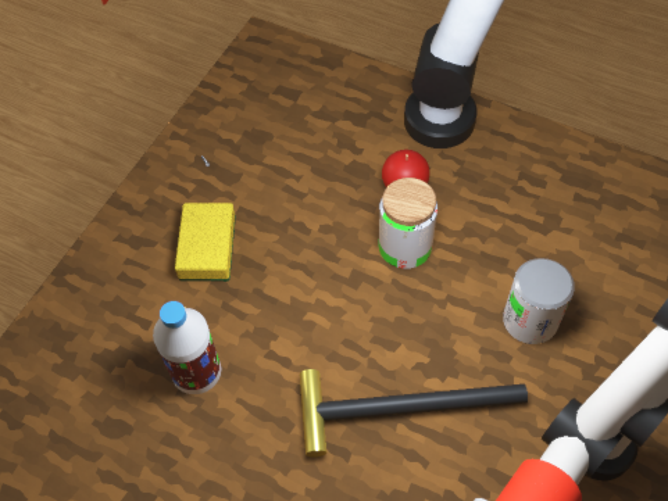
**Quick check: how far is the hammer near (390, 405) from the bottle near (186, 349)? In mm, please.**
roughly 272 mm

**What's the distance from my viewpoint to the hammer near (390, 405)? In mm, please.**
roughly 1085 mm

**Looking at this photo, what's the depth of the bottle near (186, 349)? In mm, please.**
roughly 1019 mm

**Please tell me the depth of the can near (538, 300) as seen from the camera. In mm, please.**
roughly 1063 mm

